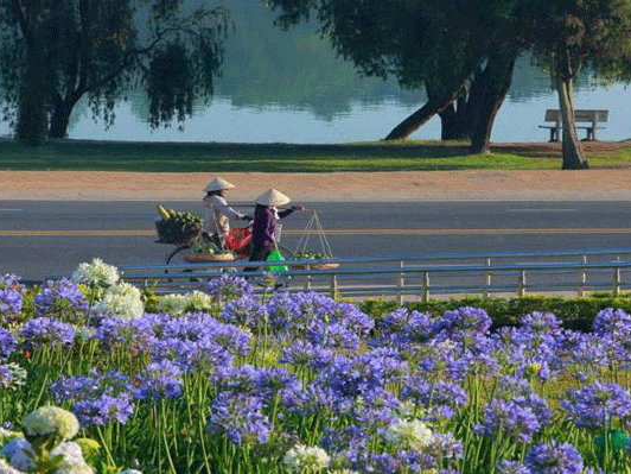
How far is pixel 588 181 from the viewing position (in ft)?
207

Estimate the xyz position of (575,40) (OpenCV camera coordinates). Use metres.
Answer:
(5.89, -4.43, 67.76)

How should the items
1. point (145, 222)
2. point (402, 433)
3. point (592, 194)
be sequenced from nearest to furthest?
point (402, 433), point (145, 222), point (592, 194)

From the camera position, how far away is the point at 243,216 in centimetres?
3694

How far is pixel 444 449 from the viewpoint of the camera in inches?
498

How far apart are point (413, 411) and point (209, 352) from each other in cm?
154

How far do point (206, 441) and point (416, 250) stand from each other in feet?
101

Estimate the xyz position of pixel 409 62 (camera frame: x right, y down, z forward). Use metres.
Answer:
(2.44, -4.52, 77.63)

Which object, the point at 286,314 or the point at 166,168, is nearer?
the point at 286,314

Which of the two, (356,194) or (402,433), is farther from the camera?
(356,194)

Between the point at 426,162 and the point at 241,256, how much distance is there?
116ft

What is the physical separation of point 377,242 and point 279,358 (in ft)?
98.0

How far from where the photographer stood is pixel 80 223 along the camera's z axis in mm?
50812

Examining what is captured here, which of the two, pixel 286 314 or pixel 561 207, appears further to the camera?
pixel 561 207

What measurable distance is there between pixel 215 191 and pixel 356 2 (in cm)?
4260

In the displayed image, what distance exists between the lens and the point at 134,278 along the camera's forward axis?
3329 cm

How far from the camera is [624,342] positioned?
1781cm

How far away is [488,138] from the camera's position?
78314 millimetres

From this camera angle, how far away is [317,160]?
73.8 metres

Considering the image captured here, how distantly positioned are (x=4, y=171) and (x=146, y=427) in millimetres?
46594

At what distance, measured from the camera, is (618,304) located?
31.9 metres

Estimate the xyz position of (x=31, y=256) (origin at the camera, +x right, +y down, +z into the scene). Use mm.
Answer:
(-4204, 281, 44348)

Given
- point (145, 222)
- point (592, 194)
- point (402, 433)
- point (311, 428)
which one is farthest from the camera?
point (592, 194)
